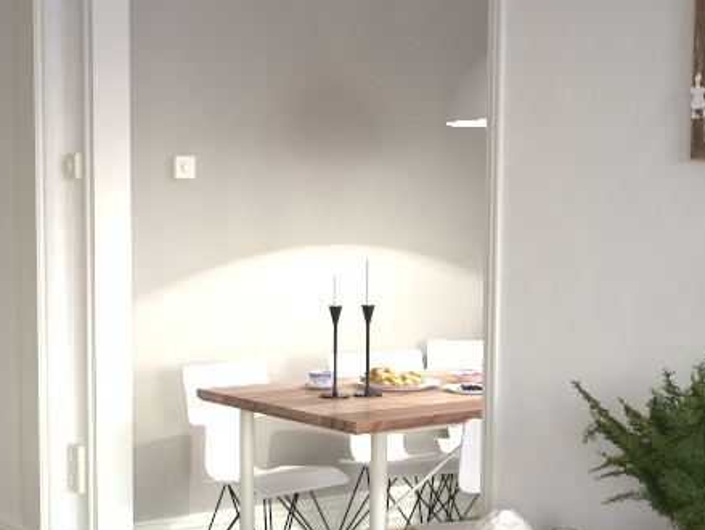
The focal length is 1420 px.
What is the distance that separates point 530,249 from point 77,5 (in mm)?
2338

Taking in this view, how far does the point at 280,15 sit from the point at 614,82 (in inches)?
106

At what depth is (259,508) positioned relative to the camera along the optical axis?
5.54 meters

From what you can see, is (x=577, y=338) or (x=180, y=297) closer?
(x=577, y=338)

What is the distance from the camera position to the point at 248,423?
4654 millimetres

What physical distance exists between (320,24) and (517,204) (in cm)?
257

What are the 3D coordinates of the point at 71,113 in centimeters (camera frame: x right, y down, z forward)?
(-99, -54, 500)

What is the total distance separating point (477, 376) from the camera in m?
4.79

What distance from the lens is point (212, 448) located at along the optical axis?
5031mm

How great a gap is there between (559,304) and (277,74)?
261 cm

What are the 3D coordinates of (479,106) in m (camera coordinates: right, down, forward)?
(0.40, -0.51, 4.67)

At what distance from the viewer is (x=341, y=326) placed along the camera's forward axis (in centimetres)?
577

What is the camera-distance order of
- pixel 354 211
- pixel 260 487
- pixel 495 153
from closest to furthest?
pixel 495 153 < pixel 260 487 < pixel 354 211

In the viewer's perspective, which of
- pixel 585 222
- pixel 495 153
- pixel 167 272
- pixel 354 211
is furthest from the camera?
pixel 354 211

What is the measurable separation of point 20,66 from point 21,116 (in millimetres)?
175

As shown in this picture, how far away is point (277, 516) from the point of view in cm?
557

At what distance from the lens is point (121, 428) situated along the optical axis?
196 inches

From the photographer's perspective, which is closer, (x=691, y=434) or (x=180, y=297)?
(x=691, y=434)

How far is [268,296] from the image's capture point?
18.2 feet

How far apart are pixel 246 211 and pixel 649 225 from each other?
2.70m

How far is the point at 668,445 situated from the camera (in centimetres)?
256

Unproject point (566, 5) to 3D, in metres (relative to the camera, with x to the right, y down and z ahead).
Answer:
(0.45, -0.55, 3.13)

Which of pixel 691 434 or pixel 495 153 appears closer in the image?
pixel 691 434
